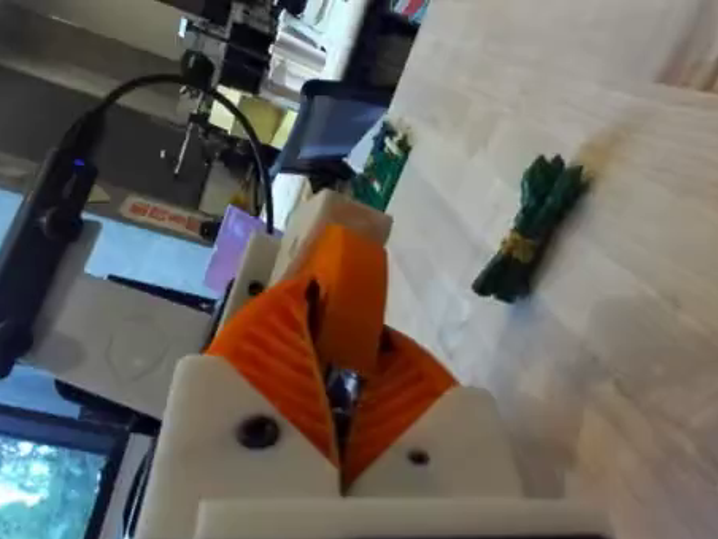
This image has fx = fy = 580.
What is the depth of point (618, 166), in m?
0.33
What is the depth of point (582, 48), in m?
0.40
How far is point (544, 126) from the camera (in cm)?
41.7
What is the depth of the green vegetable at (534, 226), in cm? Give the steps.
True size: about 9.6 cm
Endpoints: (500, 299), (565, 161)
Size in the image = sqrt((565 - 500)^2 + (299 - 161)^2) = 153 px
Depth = focal length * true size / size in the image = 580 * 9.6 / 153 = 36.4 cm
